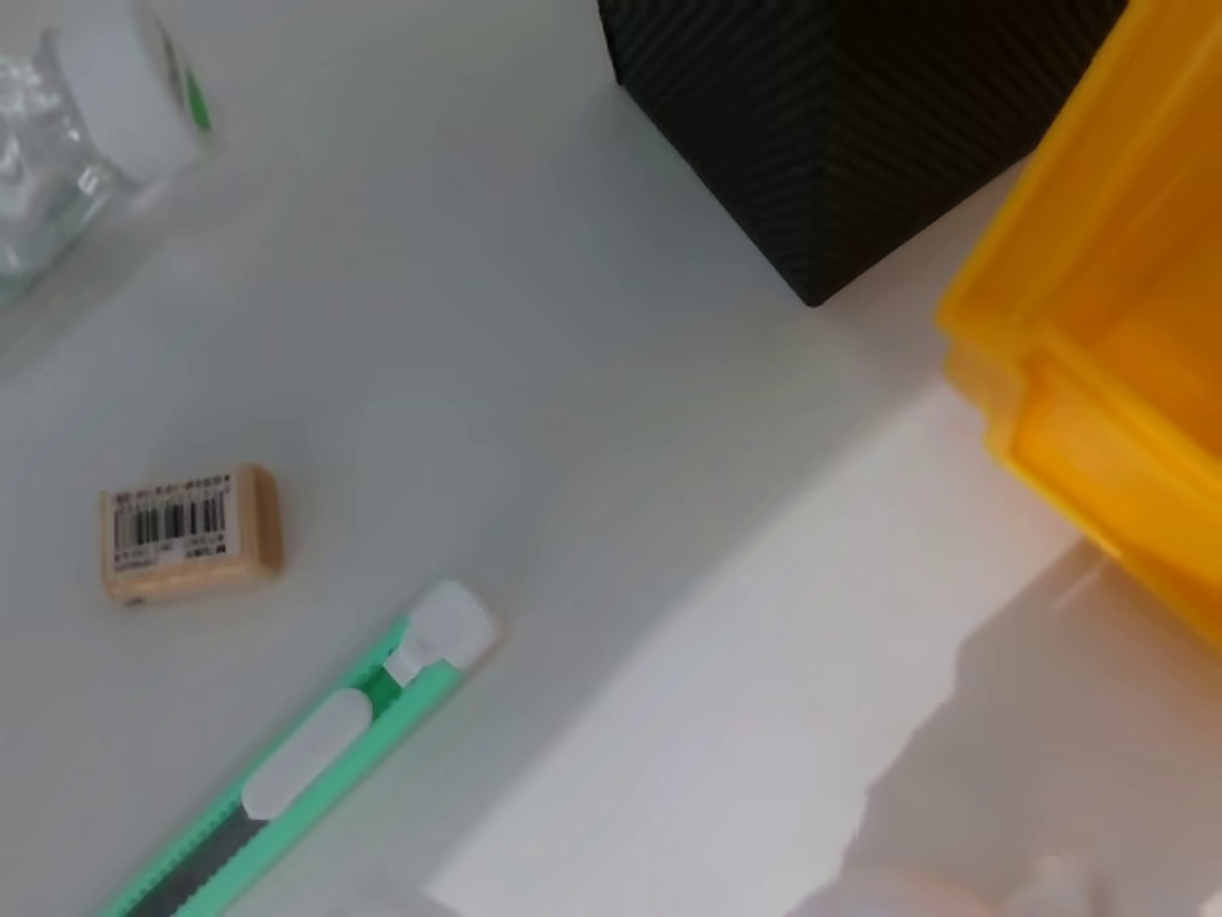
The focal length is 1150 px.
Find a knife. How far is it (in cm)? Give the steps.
Pixel: (306, 782)
Edges: (275, 742), (333, 802)
Span in the image = sqrt((333 - 275)**2 + (802 - 742)**2) = 83 px
Real span ~ 1.5 cm
Depth = focal length * real span / span in the image = 1150 * 1.5 / 83 = 20.8 cm
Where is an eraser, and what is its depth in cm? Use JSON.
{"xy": [193, 537], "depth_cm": 22.3}
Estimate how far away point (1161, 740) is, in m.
0.201
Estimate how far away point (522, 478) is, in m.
0.231
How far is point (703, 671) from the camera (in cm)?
21.5
